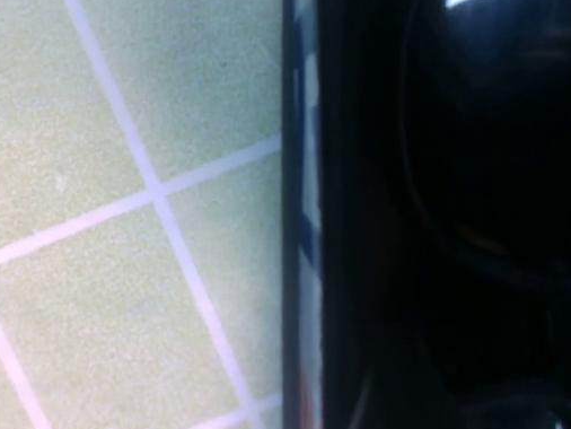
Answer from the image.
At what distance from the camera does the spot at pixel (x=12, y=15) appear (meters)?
Roughly 0.127 m.
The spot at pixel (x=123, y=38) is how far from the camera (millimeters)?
Roughly 128 mm.
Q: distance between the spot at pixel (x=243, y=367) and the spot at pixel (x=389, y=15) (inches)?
Roughly 2.9 in.
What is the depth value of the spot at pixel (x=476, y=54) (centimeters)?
Roughly 11.5 cm.
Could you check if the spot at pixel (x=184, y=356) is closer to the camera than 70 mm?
No.
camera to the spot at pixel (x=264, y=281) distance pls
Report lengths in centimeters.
Roughly 13.6 cm.
